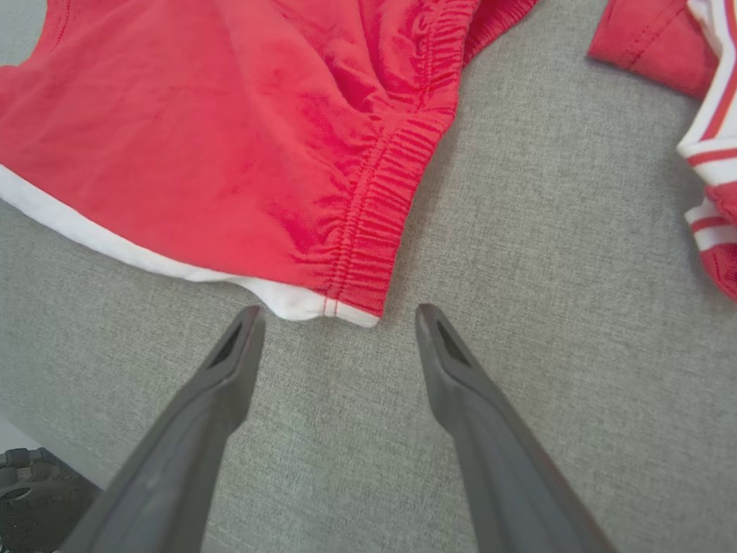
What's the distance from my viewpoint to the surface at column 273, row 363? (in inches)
About 5.7 inches
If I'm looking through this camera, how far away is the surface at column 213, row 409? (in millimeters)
About 74 millimeters
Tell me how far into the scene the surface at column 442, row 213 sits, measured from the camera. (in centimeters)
About 14.8 centimeters
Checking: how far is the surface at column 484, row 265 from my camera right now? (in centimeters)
About 13.9 centimeters
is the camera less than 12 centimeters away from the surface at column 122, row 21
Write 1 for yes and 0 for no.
0
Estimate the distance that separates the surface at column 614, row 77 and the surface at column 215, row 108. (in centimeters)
About 17.5 centimeters
